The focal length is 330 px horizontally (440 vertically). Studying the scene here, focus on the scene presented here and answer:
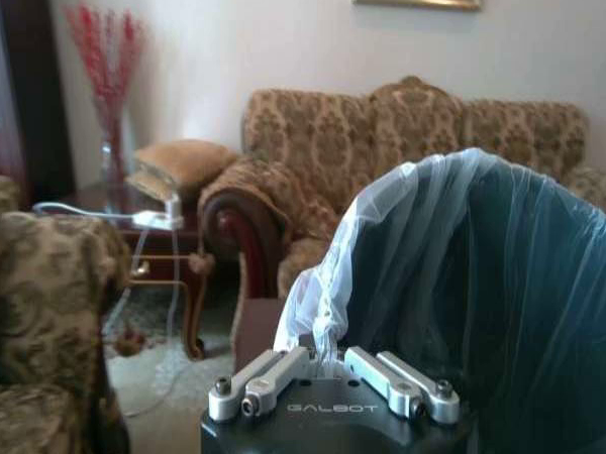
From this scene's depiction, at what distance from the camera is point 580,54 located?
2.14 meters

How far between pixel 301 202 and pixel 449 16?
139.9cm

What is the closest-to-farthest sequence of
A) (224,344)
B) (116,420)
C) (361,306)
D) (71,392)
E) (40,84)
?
1. (361,306)
2. (71,392)
3. (116,420)
4. (224,344)
5. (40,84)

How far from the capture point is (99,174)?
2135 millimetres

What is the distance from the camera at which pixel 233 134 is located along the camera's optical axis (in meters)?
2.12

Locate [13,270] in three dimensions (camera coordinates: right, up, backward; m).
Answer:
(-0.677, -0.077, -0.766)

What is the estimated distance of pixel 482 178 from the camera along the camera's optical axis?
227mm

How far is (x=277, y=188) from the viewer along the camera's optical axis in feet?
4.77

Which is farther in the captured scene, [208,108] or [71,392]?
[208,108]

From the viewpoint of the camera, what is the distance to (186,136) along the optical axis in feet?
6.91

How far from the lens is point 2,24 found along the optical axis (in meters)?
1.60

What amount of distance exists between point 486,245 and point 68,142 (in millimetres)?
2462

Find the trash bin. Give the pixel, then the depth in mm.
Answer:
(473,290), 233 mm

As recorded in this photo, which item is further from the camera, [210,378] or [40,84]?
[40,84]

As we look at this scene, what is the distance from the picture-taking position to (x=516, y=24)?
2.08 meters

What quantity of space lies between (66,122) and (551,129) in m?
2.92

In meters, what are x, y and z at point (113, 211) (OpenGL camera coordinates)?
(-0.895, 0.056, -1.548)

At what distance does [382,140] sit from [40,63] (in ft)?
6.37
